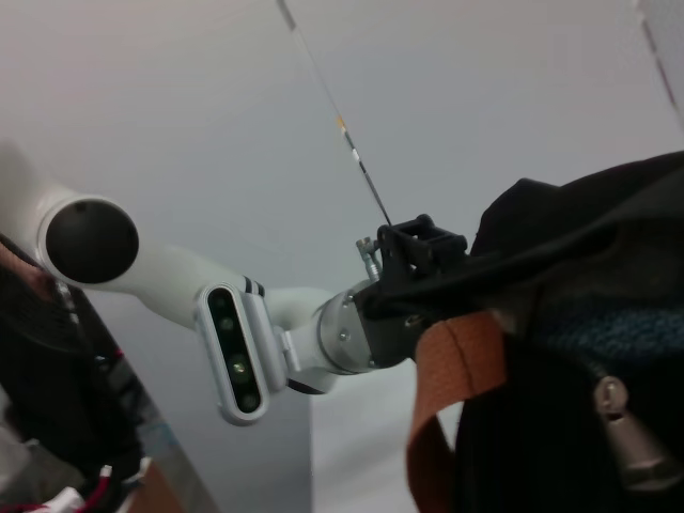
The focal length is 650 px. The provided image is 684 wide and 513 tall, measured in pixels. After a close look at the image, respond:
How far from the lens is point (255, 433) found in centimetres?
92.8

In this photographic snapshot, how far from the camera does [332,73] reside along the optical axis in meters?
0.813

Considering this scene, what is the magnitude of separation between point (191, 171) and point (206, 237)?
0.089 meters

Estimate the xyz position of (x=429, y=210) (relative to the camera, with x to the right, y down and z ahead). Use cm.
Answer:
(10.8, -6.6, 87.4)

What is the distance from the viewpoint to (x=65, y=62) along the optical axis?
0.781m

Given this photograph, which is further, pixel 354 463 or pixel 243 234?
pixel 243 234

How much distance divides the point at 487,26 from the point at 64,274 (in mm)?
609

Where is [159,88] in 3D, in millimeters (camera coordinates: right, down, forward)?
(-232, -209, 799)

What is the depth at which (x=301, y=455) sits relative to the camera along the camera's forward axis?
3.100 feet

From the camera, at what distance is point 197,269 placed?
0.445 m

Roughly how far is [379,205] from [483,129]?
0.168m

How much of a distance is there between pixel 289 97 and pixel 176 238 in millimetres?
235

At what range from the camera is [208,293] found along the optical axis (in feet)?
1.208

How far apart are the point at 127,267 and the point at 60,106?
1.498ft

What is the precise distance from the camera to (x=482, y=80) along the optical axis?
2.735ft

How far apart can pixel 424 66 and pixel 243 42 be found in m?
0.228

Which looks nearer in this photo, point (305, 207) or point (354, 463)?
point (354, 463)

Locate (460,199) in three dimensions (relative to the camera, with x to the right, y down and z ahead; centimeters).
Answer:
(15.0, -8.0, 87.5)

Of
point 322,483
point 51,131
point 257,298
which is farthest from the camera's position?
point 51,131

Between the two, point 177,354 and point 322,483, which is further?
point 177,354

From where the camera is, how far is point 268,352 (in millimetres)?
374

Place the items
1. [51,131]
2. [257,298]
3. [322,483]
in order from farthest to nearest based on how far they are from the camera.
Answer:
[51,131]
[322,483]
[257,298]

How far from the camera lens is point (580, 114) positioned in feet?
2.817
